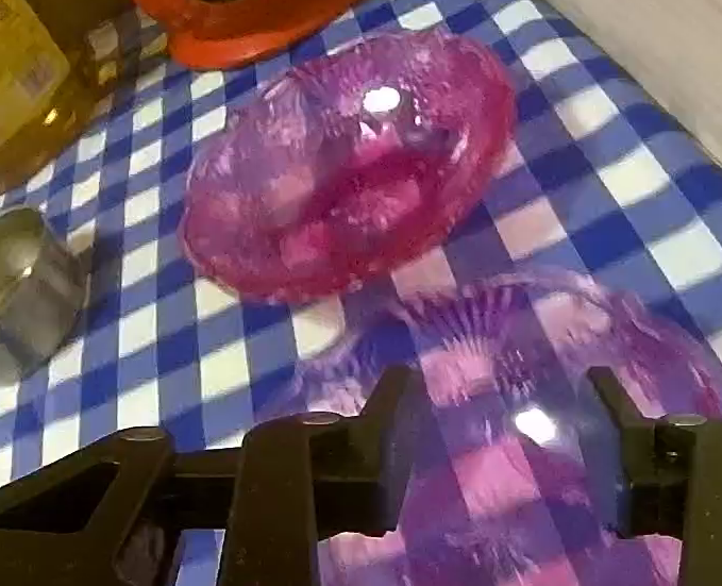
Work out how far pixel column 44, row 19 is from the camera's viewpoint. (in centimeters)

58.3 centimetres

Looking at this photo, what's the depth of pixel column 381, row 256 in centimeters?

34.9 centimetres

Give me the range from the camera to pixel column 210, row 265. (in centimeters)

37.8 centimetres

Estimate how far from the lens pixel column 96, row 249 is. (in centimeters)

51.3 centimetres

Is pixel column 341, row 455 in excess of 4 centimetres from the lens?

yep

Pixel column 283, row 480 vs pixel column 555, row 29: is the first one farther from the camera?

nope

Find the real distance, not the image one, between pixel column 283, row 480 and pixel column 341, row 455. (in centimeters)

1.5 centimetres

